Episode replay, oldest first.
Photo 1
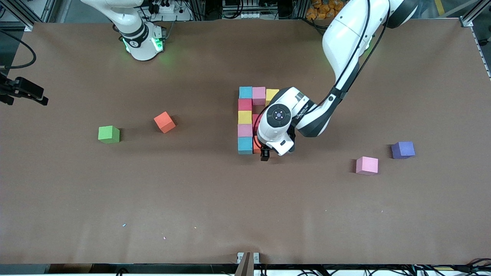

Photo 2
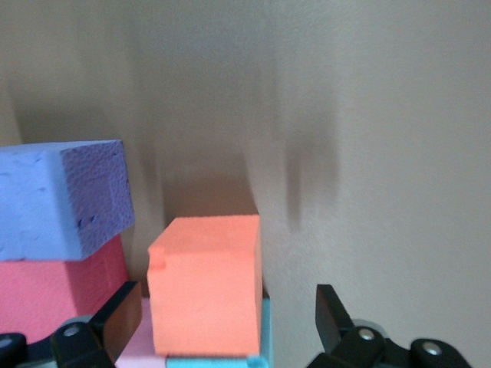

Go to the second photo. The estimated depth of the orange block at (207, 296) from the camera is 14.9 cm.
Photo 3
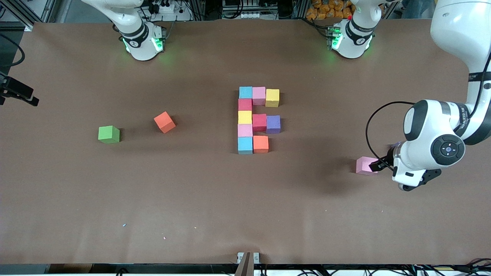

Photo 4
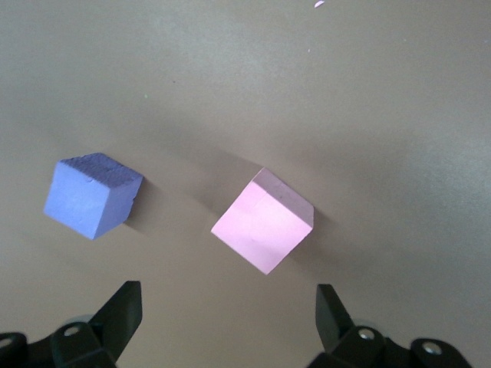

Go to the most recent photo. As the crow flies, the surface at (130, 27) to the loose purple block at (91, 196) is 16.6 cm.
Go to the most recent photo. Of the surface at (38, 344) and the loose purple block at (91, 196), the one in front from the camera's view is the surface at (38, 344).
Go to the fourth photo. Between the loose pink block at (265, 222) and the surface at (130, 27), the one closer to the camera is the loose pink block at (265, 222).
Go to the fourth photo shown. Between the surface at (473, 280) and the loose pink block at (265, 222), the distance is 21.2 cm.
